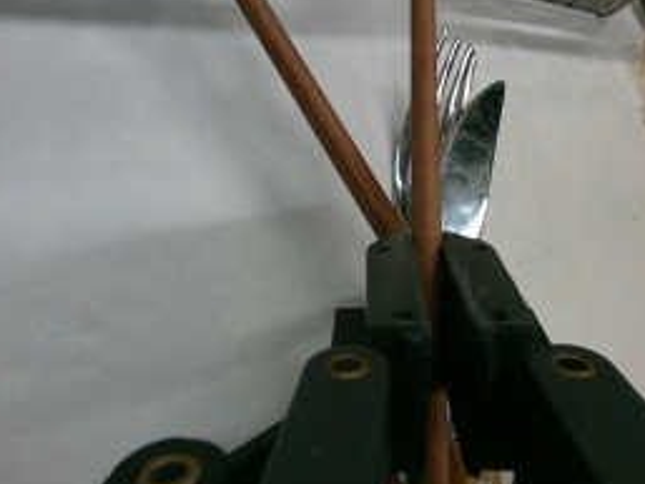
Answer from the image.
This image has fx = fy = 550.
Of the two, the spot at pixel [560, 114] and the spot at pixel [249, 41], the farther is the spot at pixel [560, 114].
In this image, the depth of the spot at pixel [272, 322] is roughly 11.3cm.
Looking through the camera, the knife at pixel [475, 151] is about 14.8cm away.
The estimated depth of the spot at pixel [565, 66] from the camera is 21.7cm.
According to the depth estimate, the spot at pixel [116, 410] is 9.4cm from the camera.
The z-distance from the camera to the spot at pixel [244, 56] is 13.0cm.
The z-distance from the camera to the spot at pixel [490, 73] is 18.5cm.
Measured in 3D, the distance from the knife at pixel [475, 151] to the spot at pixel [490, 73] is 5.2cm.
